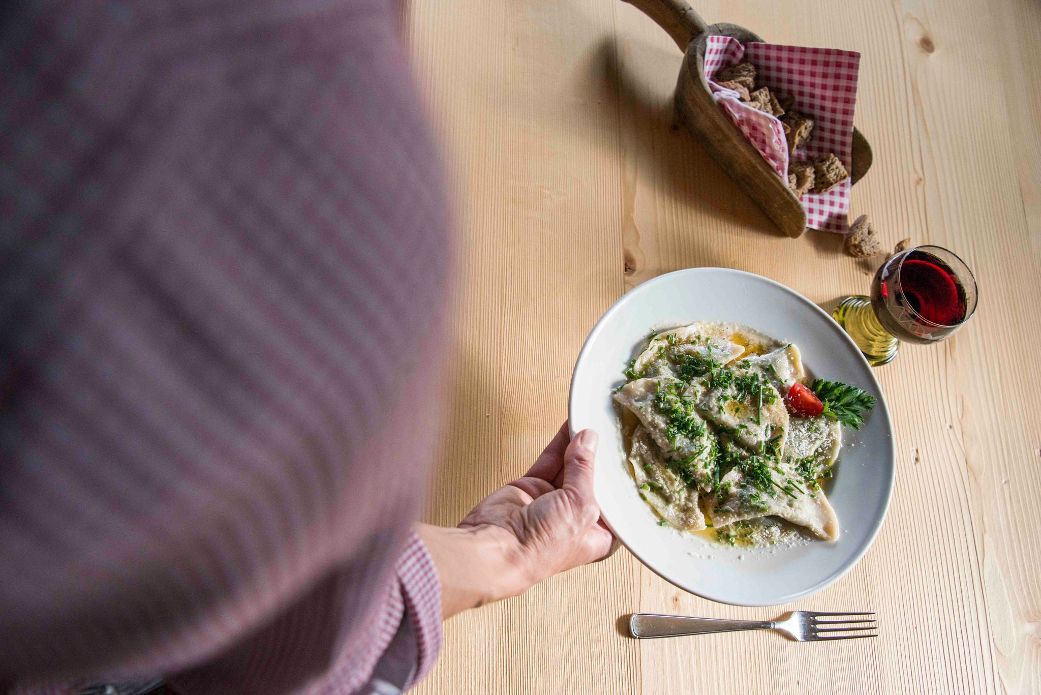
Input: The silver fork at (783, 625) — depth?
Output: Measured from the camera, the silver fork at (783, 625) is 57.7 cm away.
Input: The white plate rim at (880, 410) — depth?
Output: Measured from the camera, the white plate rim at (880, 410) is 57.4 cm away.
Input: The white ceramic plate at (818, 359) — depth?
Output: Measured from the camera, the white ceramic plate at (818, 359) is 59.4 cm away.
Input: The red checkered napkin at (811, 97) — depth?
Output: Measured from the camera, the red checkered napkin at (811, 97) is 65.3 cm away.
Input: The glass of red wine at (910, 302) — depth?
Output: Measured from the camera, the glass of red wine at (910, 302) is 61.8 cm away.
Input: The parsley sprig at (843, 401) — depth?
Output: Measured from the camera, the parsley sprig at (843, 401) is 57.6 cm away.
